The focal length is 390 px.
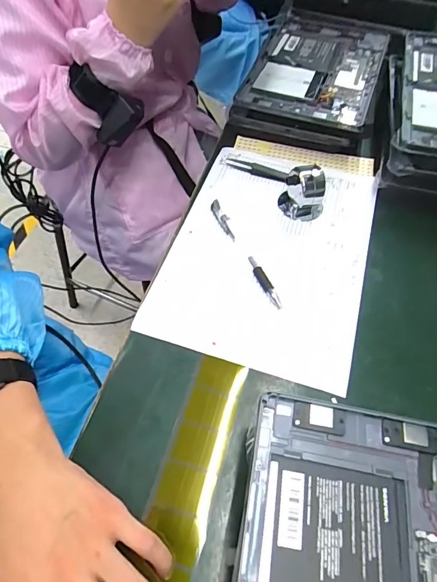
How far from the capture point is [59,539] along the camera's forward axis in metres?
0.244

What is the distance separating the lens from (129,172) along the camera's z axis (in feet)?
2.135

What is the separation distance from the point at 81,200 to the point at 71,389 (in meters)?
0.351

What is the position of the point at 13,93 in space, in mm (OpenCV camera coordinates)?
(-247, -238, 474)

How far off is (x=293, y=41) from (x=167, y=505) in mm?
632

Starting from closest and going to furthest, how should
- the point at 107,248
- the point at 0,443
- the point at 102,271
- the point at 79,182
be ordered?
the point at 0,443 < the point at 79,182 < the point at 107,248 < the point at 102,271

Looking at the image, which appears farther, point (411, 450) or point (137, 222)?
point (137, 222)

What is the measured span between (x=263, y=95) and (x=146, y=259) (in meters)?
0.334

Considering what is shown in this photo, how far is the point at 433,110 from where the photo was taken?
18.45 inches

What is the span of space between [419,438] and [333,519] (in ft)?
0.288

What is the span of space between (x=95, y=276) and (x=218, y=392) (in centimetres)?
99.1

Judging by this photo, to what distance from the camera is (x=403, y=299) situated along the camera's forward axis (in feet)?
1.365

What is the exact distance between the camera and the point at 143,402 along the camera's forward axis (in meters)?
0.343

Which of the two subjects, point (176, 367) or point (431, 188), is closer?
point (176, 367)

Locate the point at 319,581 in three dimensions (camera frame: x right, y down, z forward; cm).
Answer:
(6.0, 17.3, 23.4)

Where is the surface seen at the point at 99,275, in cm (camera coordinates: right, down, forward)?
(-37.7, -4.8, 124.3)

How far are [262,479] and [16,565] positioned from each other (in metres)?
0.157

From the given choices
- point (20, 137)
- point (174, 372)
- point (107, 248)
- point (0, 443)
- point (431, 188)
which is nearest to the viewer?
point (0, 443)

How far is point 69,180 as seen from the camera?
667 millimetres

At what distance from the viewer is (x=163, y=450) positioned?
32.1 centimetres

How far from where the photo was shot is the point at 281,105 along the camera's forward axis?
0.509 metres

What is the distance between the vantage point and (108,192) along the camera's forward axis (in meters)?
0.646

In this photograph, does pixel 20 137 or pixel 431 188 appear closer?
pixel 431 188
